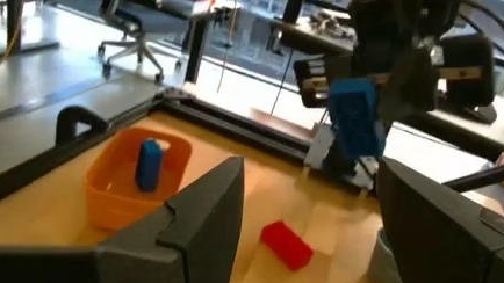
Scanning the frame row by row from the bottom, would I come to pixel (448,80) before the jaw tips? no
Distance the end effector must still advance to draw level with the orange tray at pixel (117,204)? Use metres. 0.25
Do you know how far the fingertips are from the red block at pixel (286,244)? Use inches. 16
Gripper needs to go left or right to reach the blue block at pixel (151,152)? left
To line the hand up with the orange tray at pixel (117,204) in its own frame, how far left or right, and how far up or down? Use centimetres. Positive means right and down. -19, 18
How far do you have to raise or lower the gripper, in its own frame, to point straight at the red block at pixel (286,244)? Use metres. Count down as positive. 0.27
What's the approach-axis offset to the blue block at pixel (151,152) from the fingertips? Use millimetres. 358
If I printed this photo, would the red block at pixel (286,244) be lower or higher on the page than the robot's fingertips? lower
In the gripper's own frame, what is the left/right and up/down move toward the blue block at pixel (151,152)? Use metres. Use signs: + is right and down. -0.18, 0.17
